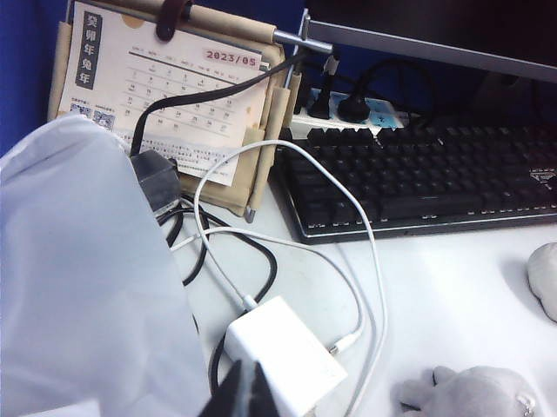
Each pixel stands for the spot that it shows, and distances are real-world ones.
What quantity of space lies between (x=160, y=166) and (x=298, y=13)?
30.8cm

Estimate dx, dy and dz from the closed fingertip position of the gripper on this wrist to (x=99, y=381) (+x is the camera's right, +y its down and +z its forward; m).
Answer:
(-0.084, 0.048, 0.103)

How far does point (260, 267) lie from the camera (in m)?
0.325

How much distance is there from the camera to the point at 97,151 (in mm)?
299

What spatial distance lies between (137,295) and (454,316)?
249 mm

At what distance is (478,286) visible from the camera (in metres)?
0.359

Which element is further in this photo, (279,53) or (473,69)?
(473,69)

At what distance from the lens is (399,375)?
277mm

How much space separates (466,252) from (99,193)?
33.3 cm

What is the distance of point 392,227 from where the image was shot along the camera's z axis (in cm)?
36.9

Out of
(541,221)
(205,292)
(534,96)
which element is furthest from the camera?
(534,96)

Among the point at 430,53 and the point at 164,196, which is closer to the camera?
the point at 164,196

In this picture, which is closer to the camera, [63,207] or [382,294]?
[63,207]

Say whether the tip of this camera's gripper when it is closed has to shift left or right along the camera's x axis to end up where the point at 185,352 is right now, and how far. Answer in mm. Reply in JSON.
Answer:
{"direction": "left", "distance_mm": 45}

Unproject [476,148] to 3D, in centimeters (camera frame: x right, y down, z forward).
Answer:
(22.0, -7.0, 46.0)

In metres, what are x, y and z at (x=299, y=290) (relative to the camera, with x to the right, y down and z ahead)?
(0.011, 0.065, 0.315)

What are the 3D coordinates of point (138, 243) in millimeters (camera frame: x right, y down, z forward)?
(-90, 21, 241)

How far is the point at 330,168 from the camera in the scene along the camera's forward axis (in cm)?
38.7

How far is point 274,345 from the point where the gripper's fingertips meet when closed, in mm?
151

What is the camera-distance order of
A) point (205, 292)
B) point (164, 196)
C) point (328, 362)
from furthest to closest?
point (164, 196) → point (205, 292) → point (328, 362)

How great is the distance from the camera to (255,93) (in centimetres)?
32.8

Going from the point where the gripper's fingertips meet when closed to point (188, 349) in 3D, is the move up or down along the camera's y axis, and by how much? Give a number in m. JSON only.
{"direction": "down", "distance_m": 0.038}

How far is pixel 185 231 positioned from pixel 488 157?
1.133ft

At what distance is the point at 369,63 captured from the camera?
0.526 metres

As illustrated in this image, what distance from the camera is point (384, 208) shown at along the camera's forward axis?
0.361 m

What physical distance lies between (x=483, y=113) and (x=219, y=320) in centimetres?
46.1

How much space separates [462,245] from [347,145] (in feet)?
0.509
